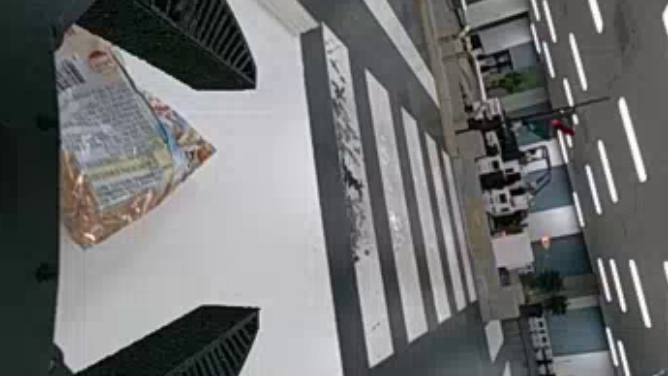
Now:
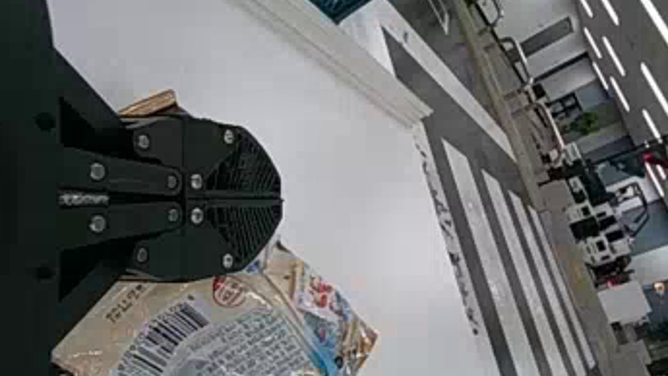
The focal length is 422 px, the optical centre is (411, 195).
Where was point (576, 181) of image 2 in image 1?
[492, 135]
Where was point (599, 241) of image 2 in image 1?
[502, 194]
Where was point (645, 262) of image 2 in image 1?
[539, 219]
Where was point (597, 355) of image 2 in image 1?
[479, 292]
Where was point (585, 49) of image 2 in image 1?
[527, 8]
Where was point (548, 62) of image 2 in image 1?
[490, 14]
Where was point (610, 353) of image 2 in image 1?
[491, 291]
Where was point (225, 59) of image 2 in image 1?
out of view
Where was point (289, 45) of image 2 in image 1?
out of view
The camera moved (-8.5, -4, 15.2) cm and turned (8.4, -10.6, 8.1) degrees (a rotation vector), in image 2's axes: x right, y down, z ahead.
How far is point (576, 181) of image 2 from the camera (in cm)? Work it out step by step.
In image 1: (492, 135)
Lens distortion: small
With the camera's turn undone = (492, 135) rotated by (-8.4, 10.6, -8.1) degrees = (570, 179)
Shift in x = 570 - 576 = -6 px, too small to triangulate
Depth ≈ 875.6 cm
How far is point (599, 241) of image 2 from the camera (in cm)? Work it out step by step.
In image 1: (502, 194)
Lens distortion: small
With the camera's turn undone = (502, 194) rotated by (-8.4, 10.6, -8.1) degrees = (593, 239)
Shift in x = 593 - 599 = -6 px, too small to triangulate
Depth ≈ 841.5 cm
